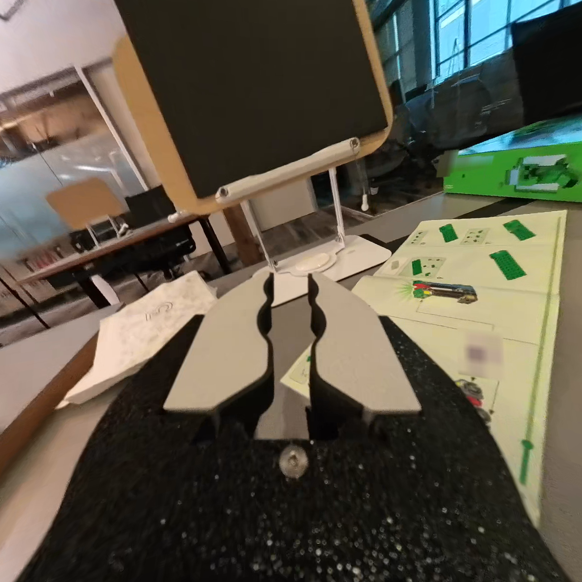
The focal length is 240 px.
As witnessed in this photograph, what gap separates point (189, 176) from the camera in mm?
336

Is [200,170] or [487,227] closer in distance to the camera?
[200,170]

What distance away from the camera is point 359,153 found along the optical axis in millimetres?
359

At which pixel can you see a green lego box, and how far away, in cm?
[516, 170], 38.9 cm

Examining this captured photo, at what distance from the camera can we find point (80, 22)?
2.557 meters

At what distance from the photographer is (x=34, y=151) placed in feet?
9.798

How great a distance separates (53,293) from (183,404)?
5383 millimetres

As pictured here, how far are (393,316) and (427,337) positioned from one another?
0.040 m

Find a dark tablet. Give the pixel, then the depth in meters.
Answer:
[252, 88], 0.325 meters

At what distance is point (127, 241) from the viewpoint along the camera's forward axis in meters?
1.486

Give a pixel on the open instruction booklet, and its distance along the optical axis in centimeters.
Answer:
[472, 292], 23.2 centimeters

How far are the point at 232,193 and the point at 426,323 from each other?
0.920 ft

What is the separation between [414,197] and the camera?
2835mm

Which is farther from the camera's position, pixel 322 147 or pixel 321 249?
pixel 321 249

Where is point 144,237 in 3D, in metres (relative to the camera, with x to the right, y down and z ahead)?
(-0.888, -0.322, 1.480)

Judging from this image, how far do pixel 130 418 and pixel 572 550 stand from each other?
18.5 cm

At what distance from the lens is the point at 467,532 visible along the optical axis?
41 mm

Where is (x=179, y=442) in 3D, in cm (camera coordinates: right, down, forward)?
(-2.6, 3.5, 5.6)

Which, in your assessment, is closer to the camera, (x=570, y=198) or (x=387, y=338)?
(x=387, y=338)

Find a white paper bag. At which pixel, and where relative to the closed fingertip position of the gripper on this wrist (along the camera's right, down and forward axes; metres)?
(142, 330), offset (-0.203, 0.063, 0.188)

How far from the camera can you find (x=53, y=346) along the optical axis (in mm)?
437
